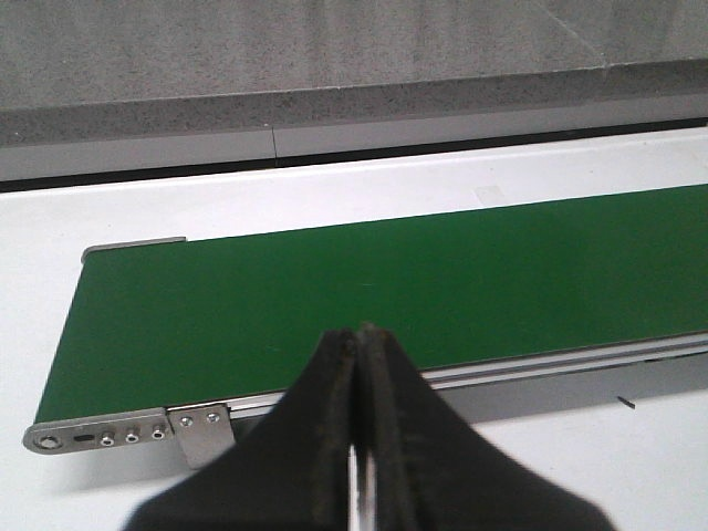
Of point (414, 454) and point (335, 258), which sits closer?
point (414, 454)

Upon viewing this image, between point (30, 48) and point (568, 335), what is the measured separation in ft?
2.177

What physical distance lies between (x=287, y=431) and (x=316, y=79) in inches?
21.68

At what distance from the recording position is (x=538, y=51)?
63.8 cm

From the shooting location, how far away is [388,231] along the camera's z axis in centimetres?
44.3

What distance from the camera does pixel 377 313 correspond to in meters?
0.376

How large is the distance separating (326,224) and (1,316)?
299mm

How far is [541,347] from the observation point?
35.3cm

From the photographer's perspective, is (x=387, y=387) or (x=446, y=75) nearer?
(x=387, y=387)

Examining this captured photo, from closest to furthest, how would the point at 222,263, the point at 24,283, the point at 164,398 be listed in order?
the point at 164,398
the point at 222,263
the point at 24,283

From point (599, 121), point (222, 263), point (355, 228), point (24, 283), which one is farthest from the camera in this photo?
point (599, 121)

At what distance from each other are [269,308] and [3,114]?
0.374 meters

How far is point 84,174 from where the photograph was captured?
61.2cm

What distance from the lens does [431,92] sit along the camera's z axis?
594mm

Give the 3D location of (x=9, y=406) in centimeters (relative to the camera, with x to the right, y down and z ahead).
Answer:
(-25.4, 12.2, 40.2)

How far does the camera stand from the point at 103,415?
0.319 metres

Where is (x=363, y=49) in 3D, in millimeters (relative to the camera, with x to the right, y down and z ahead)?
(10, -227, 646)

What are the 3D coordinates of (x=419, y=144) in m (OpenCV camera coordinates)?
(0.078, -0.116, 0.651)

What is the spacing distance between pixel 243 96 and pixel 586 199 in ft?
1.146

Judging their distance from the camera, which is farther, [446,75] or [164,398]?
[446,75]

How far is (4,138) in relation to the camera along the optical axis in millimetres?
564

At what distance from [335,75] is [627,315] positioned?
381 millimetres

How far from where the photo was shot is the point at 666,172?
24.54 inches
